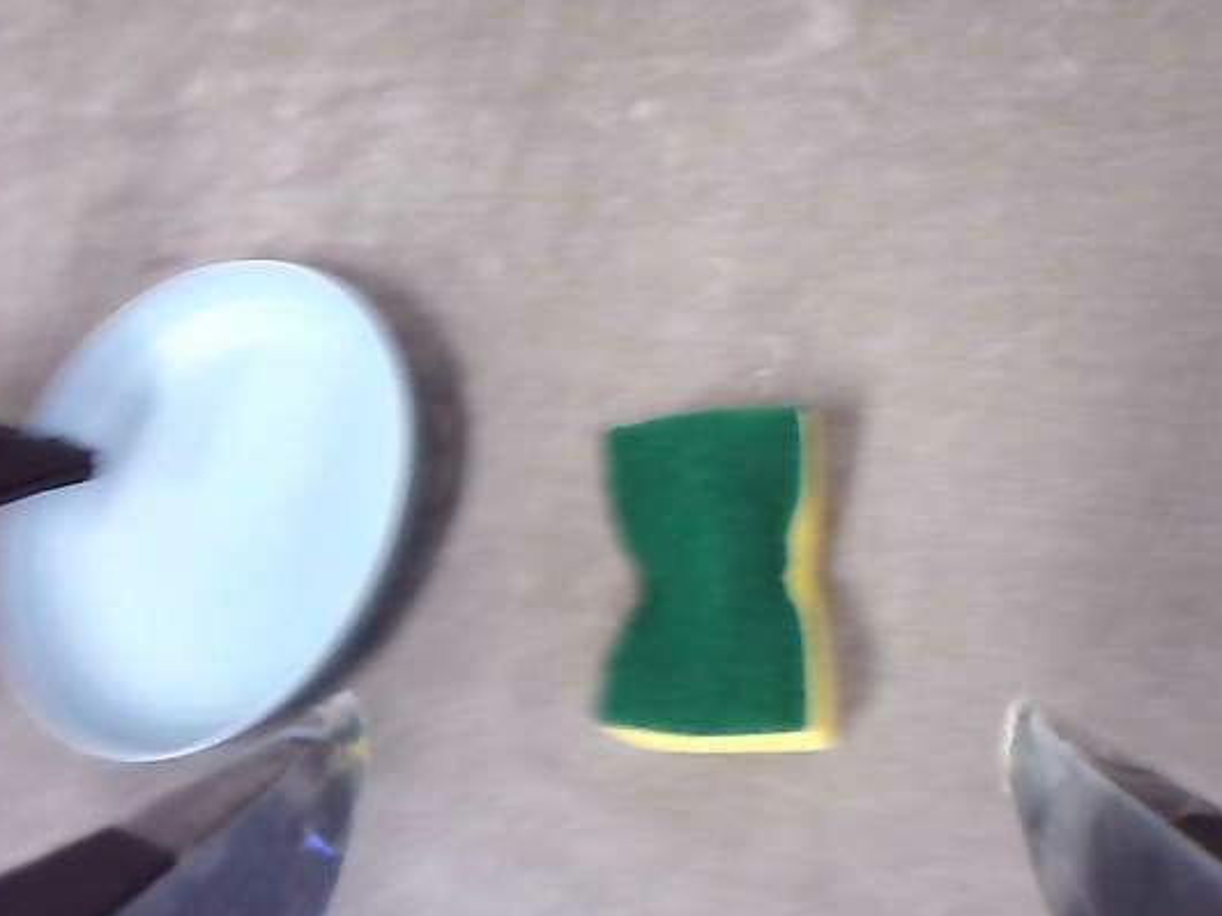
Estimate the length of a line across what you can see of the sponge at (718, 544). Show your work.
Actual size ≈ 10.4 cm
Opposite edges: (718, 408), (718, 751)
Size in pixels = 751 - 408 = 343 px
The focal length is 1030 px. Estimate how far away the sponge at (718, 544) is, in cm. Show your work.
Distance from the camera = focal length × actual size / size in pixels = 1030 × 10.4 / 343 = 31.2 cm
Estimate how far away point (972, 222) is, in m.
0.345
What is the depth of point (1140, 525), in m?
0.299
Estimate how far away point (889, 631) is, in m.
0.317
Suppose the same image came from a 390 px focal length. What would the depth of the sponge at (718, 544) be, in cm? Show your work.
Distance from the camera = focal length × actual size / size in pixels = 390 × 10.4 / 343 = 11.8 cm
